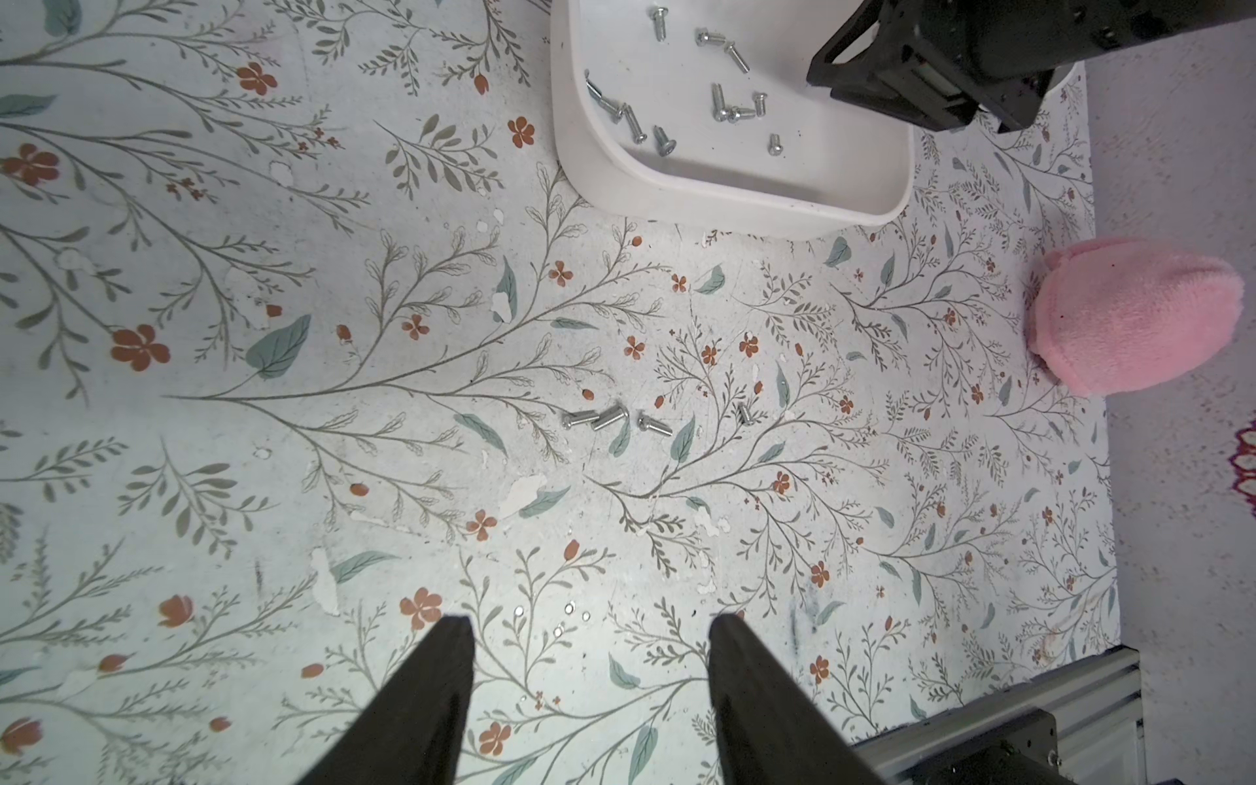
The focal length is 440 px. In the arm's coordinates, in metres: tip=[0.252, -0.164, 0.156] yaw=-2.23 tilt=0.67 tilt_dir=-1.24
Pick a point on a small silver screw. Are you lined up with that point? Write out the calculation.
Small silver screw: at (708, 39)
Going straight down, the gripper lands at: (486, 513)
Error right in the image ≈ 0.142 m
Error up in the image ≈ 0.288 m
Image right, in the arm's axes = (cos(yaw), sin(yaw)) = (cos(-2.23), sin(-2.23)) = (-0.612, -0.790)
Image up, in the arm's axes = (-sin(yaw), cos(yaw)) = (0.790, -0.612)
Move = error right × image right + error up × image up = 0.142 × (-0.612, -0.790) + 0.288 × (0.790, -0.612) = (0.141, -0.288) m
Goal = tip + move = (0.252, -0.164) + (0.141, -0.288) = (0.393, -0.452) m
Distance to move = √(0.141² + (-0.288)²) = 0.321 m
Lined up (within 0.02 m)? 0.321 ≥ 0.02, so no
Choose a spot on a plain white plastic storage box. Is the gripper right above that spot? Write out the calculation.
Plain white plastic storage box: at (839, 178)
Going straight down, the gripper lands at: (486, 513)
Error right in the image ≈ 0.257 m
Error up in the image ≈ 0.220 m
Image right, in the arm's axes = (cos(yaw), sin(yaw)) = (cos(-2.23), sin(-2.23)) = (-0.612, -0.790)
Image up, in the arm's axes = (-sin(yaw), cos(yaw)) = (0.790, -0.612)
Move = error right × image right + error up × image up = 0.257 × (-0.612, -0.790) + 0.220 × (0.790, -0.612) = (0.017, -0.338) m
Goal = tip + move = (0.252, -0.164) + (0.017, -0.338) = (0.269, -0.502) m
Distance to move = √(0.017² + (-0.338)²) = 0.338 m
Lined up (within 0.02 m)? 0.338 ≥ 0.02, so no
